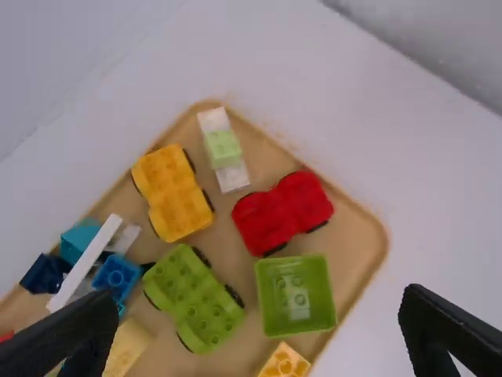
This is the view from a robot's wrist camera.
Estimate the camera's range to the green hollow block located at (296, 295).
Around 27.9 centimetres.
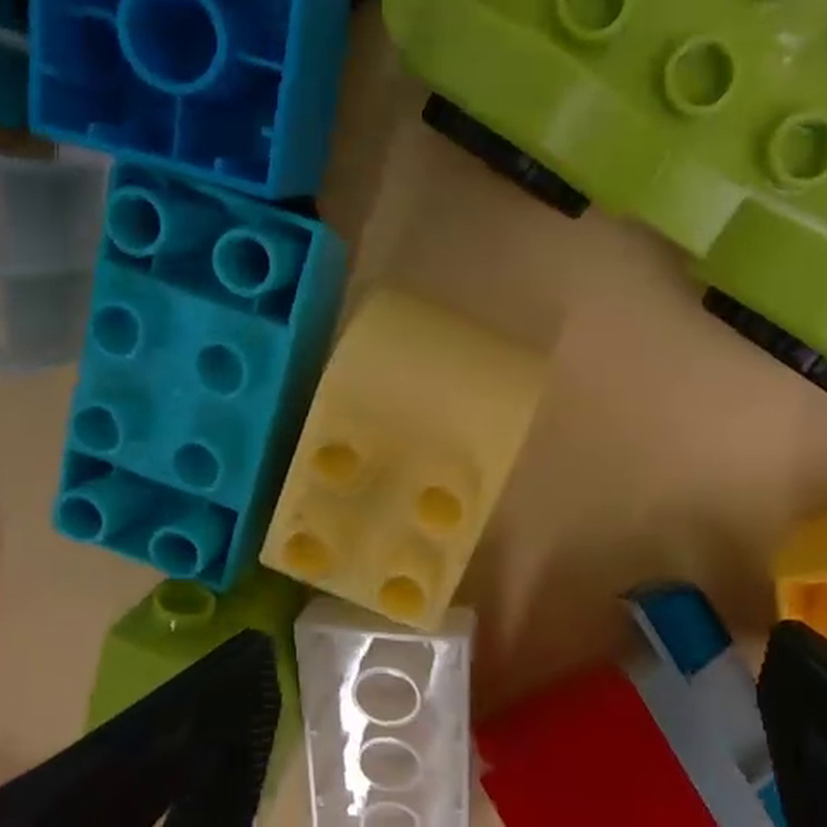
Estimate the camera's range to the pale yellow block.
Around 10.5 centimetres.
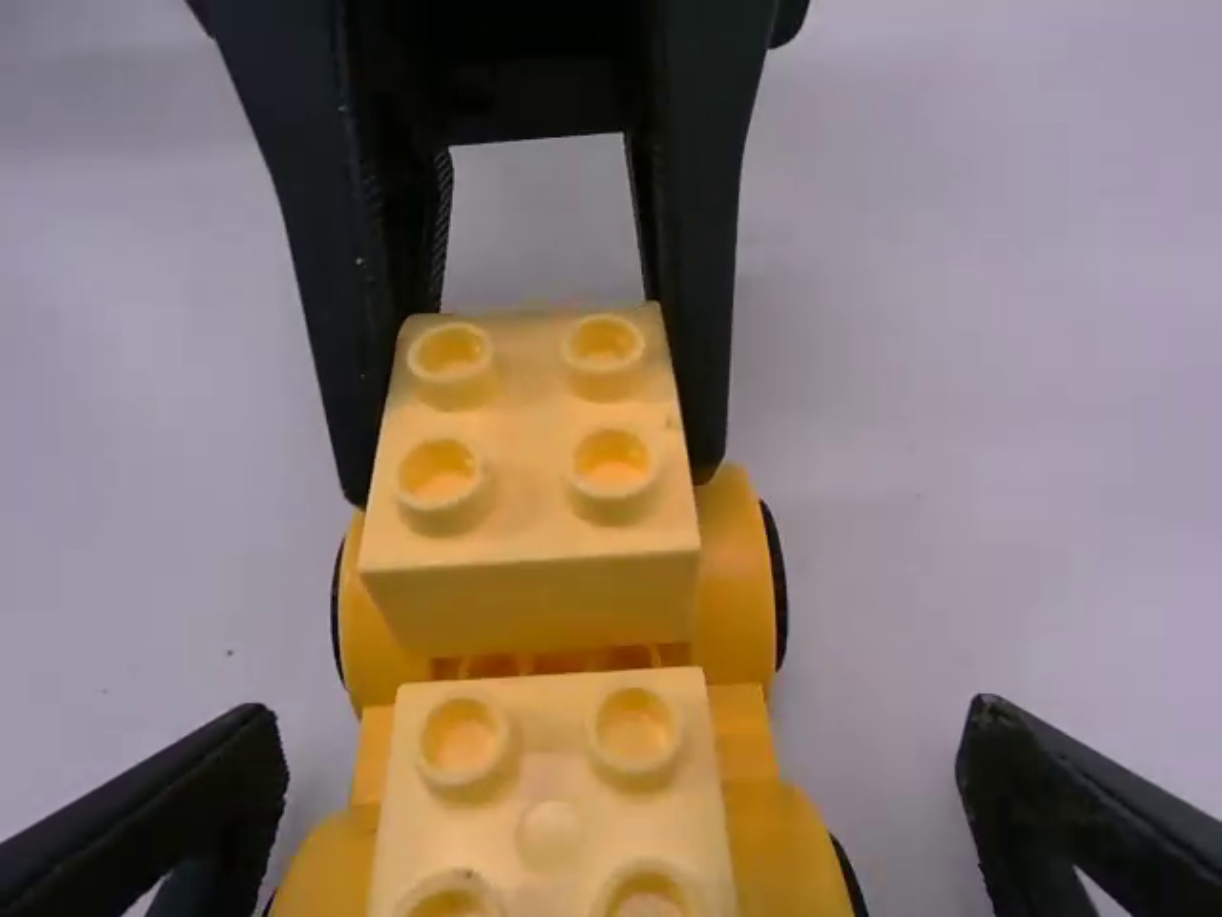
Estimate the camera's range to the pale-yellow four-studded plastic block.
Around 7.4 centimetres.
